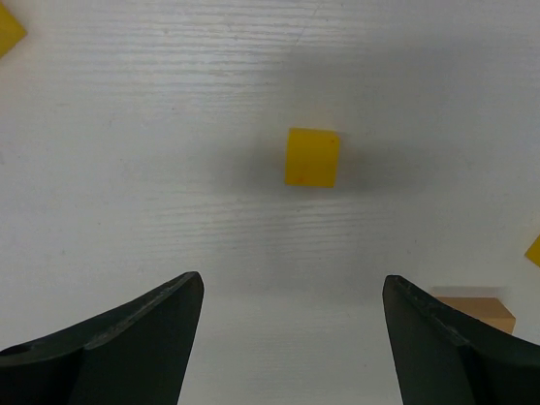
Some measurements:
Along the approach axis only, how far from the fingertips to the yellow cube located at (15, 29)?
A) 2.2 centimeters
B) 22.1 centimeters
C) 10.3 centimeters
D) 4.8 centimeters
C

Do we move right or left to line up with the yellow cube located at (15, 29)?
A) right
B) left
B

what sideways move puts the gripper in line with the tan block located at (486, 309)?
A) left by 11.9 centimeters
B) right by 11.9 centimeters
B

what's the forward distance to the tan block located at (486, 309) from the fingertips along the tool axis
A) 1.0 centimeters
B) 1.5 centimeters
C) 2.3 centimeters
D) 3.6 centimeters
D

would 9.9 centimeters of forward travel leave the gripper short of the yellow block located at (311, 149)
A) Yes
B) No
B

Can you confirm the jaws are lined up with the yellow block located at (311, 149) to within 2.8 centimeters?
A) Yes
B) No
A

